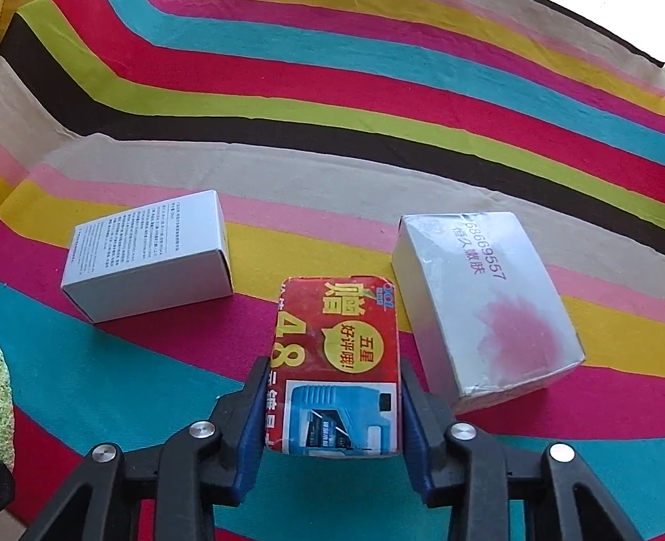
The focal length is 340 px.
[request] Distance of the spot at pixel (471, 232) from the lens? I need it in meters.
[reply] The depth is 0.151 m.
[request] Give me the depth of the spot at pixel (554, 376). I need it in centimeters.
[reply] It's 11.4 cm away.
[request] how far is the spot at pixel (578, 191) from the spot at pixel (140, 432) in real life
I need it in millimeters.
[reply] ~358 mm
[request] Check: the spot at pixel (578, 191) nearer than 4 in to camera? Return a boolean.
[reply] False
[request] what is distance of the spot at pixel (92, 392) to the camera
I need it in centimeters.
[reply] It's roughly 12.9 cm from the lens.
